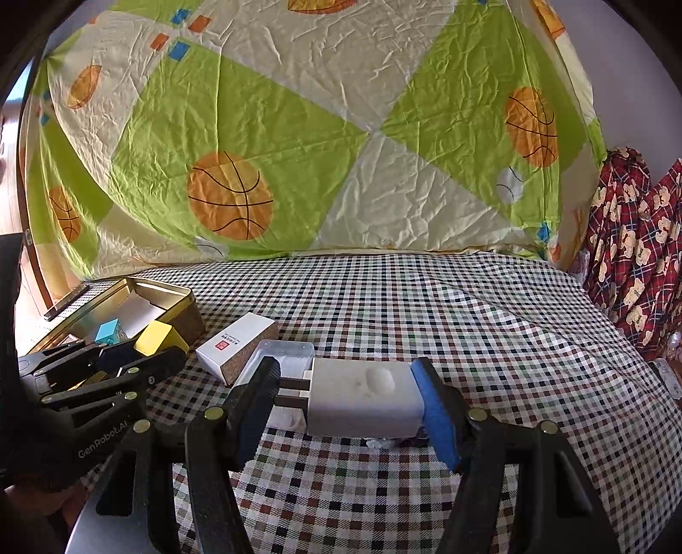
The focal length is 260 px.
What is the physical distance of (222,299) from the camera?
0.345m

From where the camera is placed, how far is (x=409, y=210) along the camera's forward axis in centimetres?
39.9

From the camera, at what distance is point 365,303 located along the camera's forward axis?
12.64 inches

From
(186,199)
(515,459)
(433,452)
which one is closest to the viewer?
(515,459)

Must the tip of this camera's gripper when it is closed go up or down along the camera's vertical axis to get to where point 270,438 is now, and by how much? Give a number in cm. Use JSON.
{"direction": "down", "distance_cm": 6.8}

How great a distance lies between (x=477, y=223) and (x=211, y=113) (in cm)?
48.4

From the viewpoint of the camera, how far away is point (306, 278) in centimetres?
38.7

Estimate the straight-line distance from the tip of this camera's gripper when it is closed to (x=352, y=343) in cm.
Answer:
12.7

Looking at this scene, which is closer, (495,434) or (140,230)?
(495,434)

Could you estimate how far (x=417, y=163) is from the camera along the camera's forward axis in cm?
36.1

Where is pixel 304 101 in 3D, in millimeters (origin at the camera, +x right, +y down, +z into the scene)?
(-59, -287, 313)

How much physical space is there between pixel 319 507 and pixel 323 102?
45.8cm

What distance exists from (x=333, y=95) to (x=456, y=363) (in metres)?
0.389

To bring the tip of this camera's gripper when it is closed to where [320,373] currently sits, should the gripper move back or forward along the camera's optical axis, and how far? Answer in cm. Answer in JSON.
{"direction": "back", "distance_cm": 2.1}

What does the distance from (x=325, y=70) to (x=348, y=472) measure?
476 millimetres

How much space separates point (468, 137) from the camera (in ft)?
1.103

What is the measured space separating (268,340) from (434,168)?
0.349m

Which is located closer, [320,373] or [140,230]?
[320,373]

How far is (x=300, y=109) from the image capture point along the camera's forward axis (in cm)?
31.8

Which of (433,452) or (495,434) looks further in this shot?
(433,452)

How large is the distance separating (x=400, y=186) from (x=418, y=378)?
13.63 inches

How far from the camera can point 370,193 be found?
38.7cm

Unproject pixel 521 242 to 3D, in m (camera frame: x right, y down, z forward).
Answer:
(0.338, -0.097, 0.409)

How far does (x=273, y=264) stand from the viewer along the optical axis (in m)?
0.452

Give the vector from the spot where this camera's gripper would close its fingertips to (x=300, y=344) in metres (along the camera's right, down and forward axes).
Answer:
(-0.040, 0.008, 0.096)

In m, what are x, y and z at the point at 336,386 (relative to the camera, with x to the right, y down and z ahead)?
(-0.003, 0.038, 0.102)

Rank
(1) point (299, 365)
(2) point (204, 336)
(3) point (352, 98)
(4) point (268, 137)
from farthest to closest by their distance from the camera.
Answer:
1. (4) point (268, 137)
2. (3) point (352, 98)
3. (2) point (204, 336)
4. (1) point (299, 365)
